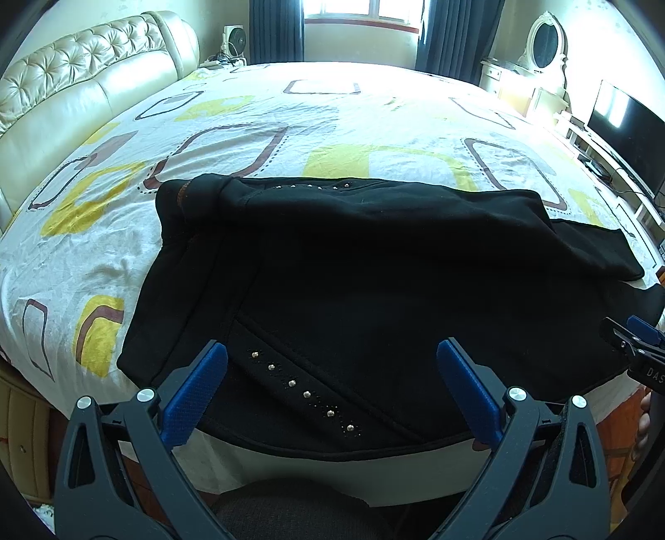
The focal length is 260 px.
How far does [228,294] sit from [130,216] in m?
0.222

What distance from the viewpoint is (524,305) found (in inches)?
7.69

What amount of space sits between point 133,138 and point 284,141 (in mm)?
468

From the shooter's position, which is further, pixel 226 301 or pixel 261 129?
pixel 261 129

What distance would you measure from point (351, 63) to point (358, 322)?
59.53 inches

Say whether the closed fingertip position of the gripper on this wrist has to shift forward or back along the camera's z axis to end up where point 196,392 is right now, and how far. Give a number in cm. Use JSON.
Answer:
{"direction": "back", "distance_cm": 5.2}

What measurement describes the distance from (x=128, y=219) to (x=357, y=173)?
0.315 meters

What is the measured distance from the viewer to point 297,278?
0.662ft

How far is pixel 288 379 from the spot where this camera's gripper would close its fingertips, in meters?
0.052

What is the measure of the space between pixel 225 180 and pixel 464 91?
4.195 ft

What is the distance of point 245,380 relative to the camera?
0.503 feet

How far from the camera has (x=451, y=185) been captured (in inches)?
12.51

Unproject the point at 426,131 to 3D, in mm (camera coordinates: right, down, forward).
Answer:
(192, -280, 444)

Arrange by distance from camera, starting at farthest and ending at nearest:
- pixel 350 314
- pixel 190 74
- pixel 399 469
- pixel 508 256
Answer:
1. pixel 190 74
2. pixel 508 256
3. pixel 350 314
4. pixel 399 469

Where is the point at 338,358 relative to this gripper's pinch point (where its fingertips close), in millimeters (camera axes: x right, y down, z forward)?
(5, 25, 34)

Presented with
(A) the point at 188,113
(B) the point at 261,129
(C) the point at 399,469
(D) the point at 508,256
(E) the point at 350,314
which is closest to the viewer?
(C) the point at 399,469

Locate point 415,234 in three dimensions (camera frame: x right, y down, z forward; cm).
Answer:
(7.1, -2.9, 20.8)

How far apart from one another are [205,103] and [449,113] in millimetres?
709

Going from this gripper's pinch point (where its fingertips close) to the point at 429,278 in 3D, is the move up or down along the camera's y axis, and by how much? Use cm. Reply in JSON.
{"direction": "up", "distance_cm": 2.7}

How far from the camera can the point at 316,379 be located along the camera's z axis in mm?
155

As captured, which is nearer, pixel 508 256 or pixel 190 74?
pixel 508 256

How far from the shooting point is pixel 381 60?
6.994 ft

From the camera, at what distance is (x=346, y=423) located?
138 mm

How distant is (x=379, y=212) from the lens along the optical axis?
0.209 meters

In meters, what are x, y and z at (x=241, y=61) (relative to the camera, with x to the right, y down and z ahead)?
(-0.736, -1.690, 1.480)

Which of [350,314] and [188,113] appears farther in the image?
[188,113]

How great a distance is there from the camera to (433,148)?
39.1 centimetres
